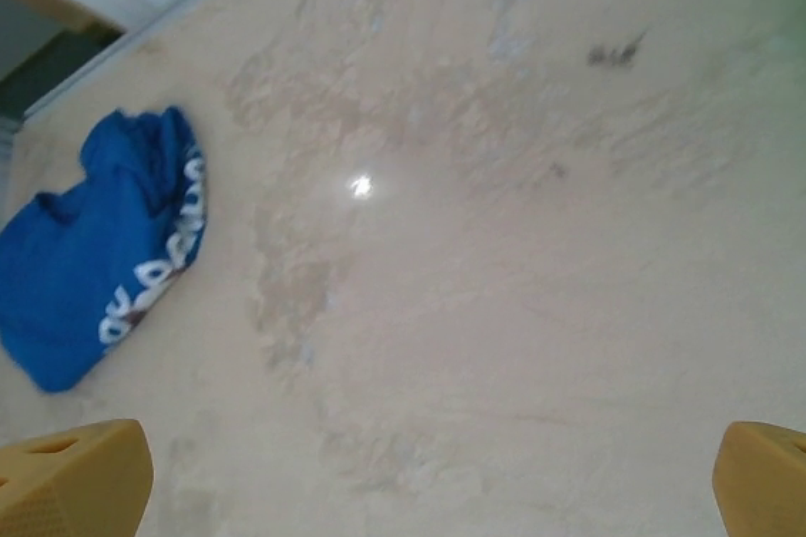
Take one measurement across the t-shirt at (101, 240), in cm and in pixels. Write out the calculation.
Physical size ~ 27.6 cm
Endpoints: (5, 348), (195, 137)
Apparent size = sqrt((195 - 5)**2 + (348 - 137)**2) = 284 px
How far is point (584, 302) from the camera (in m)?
0.303
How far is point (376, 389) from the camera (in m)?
0.363
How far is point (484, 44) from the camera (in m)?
0.378
